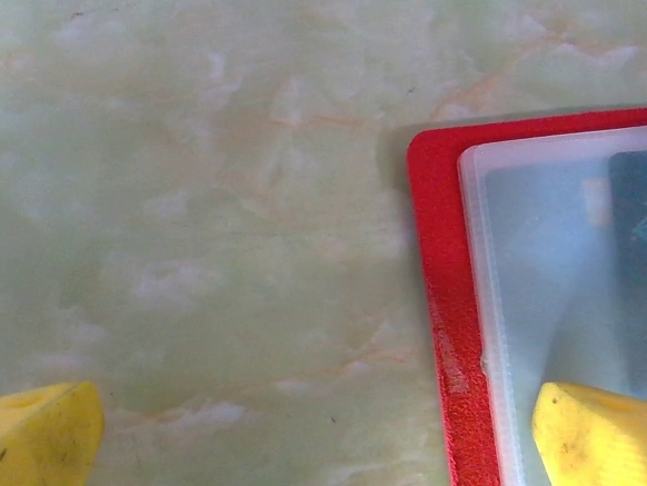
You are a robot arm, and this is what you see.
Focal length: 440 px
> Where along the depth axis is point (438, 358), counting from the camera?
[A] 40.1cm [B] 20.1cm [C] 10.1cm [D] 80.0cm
[C] 10.1cm
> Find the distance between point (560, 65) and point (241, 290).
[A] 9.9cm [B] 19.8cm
[A] 9.9cm
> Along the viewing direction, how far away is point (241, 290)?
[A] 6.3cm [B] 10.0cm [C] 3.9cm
[B] 10.0cm
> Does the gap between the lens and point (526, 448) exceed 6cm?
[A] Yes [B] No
[A] Yes
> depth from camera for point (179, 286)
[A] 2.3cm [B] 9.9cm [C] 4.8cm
[B] 9.9cm
